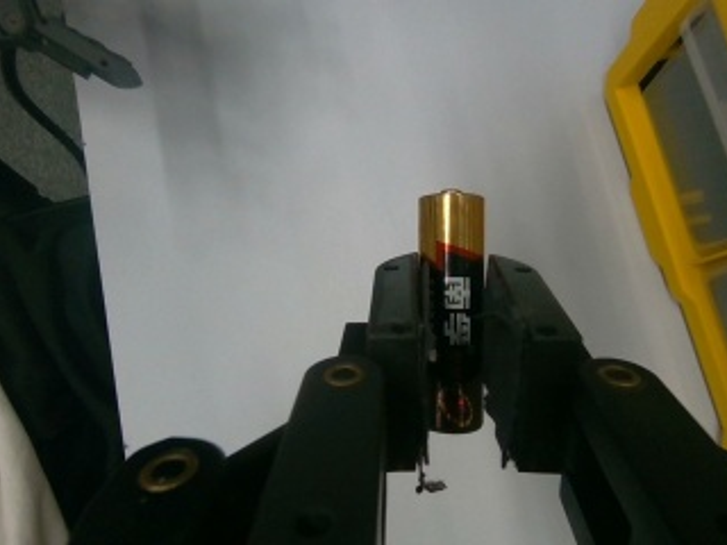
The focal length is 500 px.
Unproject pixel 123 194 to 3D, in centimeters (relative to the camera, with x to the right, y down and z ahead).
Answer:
(-15.6, -5.2, 33.7)

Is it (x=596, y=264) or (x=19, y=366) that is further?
(x=19, y=366)

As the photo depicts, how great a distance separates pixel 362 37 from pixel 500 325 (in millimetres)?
316

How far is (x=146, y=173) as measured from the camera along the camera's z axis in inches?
13.35

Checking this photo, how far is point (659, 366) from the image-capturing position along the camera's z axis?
0.293 m

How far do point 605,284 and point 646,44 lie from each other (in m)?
0.143

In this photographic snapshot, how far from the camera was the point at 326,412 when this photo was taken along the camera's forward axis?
0.065m

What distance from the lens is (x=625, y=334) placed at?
29.8cm

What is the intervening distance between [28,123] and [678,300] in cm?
126.7

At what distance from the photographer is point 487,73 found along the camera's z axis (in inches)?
13.27

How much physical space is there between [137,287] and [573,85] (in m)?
0.321

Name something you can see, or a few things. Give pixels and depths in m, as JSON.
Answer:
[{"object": "black-and-gold battery", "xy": [455, 305], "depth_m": 0.100}]

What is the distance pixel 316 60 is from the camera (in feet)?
1.139

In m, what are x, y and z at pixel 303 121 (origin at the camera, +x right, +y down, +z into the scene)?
(-0.040, -0.103, 0.339)

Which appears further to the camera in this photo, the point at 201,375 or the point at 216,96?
the point at 216,96

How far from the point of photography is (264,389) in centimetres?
30.9

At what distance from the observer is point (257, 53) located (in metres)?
0.351

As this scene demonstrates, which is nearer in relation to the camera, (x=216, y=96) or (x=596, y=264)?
(x=596, y=264)
